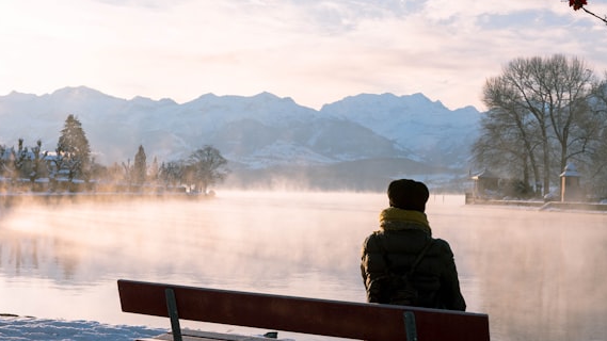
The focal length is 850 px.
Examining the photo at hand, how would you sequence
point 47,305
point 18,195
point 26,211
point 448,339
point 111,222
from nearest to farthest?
point 448,339 < point 47,305 < point 111,222 < point 26,211 < point 18,195

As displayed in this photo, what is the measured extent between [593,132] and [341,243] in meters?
47.8

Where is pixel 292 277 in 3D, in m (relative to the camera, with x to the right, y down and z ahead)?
(-0.22, 2.16, 17.10)

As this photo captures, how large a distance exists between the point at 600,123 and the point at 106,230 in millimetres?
49582

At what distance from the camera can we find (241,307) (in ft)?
16.1

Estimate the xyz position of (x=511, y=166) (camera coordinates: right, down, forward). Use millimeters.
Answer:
(17571, -312, 72137)

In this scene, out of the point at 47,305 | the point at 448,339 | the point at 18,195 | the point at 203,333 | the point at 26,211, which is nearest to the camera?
the point at 448,339

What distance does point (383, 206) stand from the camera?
6910 cm

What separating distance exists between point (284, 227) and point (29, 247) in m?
14.2

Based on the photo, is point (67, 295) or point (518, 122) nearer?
point (67, 295)

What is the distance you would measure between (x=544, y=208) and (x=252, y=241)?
129ft

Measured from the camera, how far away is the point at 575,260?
21723 mm

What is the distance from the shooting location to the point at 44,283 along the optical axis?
15328 mm

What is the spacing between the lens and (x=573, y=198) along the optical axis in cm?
6511

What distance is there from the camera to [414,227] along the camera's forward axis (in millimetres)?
4849

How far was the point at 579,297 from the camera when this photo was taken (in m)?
14.9

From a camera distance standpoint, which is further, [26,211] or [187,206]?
[187,206]

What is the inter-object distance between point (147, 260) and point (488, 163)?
178 ft

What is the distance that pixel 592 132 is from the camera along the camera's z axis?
225 ft

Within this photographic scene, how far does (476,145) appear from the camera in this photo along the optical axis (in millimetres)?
70969

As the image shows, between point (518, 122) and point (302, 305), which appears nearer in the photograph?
point (302, 305)

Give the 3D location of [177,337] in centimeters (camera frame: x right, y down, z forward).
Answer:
(-76, 100, 510)

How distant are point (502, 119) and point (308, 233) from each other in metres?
42.8
